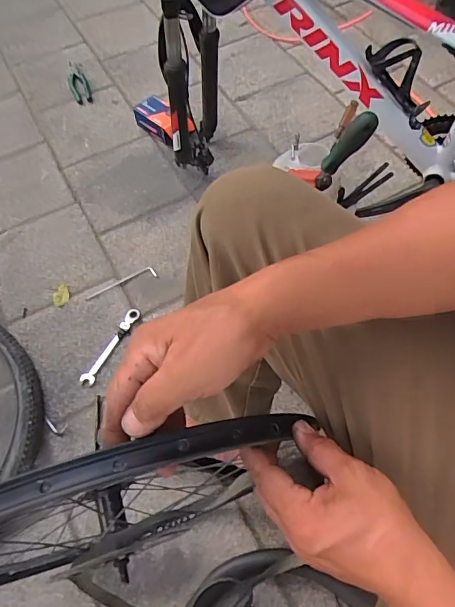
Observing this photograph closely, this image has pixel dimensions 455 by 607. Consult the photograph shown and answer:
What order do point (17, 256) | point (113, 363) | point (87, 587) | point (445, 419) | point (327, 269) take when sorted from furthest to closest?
point (17, 256) → point (113, 363) → point (87, 587) → point (445, 419) → point (327, 269)

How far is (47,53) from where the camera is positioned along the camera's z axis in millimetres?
1353

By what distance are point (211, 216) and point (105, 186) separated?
76.5 cm

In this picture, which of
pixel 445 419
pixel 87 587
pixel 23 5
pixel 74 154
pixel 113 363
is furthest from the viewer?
pixel 23 5

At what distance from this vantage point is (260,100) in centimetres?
122.7

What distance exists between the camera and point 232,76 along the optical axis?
1286mm

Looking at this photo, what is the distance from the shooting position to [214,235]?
0.423 m

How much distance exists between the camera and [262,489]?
0.361m

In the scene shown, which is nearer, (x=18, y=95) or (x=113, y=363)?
(x=113, y=363)

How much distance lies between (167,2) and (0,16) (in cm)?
109.4

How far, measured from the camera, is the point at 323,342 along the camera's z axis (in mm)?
392

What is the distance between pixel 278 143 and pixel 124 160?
0.389 m

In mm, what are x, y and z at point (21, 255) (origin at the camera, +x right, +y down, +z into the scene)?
(-452, -106, 1007)

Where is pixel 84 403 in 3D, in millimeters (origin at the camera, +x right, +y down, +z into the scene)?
(-263, 183, 847)

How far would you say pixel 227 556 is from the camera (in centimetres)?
72.2

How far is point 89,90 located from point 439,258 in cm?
121.2

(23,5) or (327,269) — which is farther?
(23,5)

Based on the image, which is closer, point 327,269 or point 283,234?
point 327,269

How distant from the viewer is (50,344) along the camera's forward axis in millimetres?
905

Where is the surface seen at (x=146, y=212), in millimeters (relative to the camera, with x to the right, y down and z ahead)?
(-188, -210, 1064)

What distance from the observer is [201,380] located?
0.304 metres

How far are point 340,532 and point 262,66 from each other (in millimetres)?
1286

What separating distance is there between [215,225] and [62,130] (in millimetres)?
952
